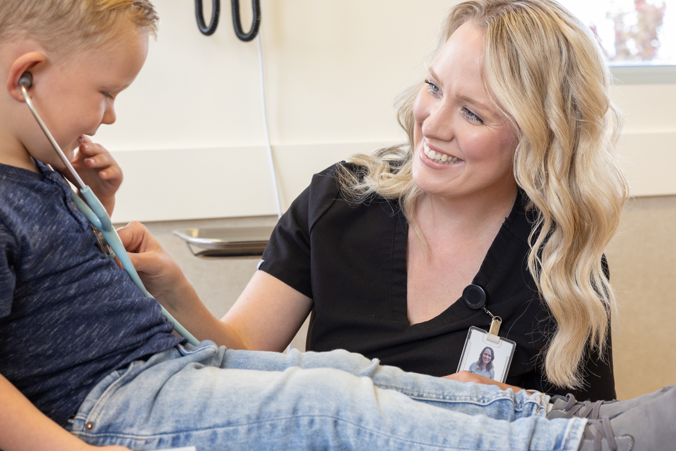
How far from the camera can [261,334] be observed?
1186 mm

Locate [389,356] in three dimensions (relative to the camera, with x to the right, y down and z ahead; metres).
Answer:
(0.09, 0.22, 1.11)

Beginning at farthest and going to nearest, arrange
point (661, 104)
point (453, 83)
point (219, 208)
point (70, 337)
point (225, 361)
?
point (661, 104) → point (219, 208) → point (453, 83) → point (225, 361) → point (70, 337)

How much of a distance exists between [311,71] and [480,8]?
0.55m

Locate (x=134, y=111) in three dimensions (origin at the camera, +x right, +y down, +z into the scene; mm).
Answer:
(-498, -279, 1543)

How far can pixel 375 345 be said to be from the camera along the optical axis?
1108 mm

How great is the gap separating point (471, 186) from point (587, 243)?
0.23 m

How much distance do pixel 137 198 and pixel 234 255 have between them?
0.31 meters

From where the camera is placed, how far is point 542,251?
1140mm

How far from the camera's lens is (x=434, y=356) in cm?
109

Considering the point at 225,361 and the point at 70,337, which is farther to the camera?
the point at 225,361

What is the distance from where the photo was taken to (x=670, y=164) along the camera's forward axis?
191 centimetres

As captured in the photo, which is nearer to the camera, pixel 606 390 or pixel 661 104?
pixel 606 390

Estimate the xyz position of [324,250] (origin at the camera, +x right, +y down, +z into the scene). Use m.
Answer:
(-0.03, 0.05, 1.18)

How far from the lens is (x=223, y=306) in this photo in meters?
1.68

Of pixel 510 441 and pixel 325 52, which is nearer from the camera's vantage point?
pixel 510 441

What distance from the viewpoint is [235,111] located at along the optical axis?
159 centimetres

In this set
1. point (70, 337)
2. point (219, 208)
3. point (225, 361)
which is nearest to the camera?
point (70, 337)

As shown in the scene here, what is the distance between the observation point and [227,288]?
1.68 metres

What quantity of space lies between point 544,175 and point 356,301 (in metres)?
0.40

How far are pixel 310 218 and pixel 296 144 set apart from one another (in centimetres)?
47

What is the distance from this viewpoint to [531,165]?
1129mm

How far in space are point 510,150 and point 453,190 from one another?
5.2 inches
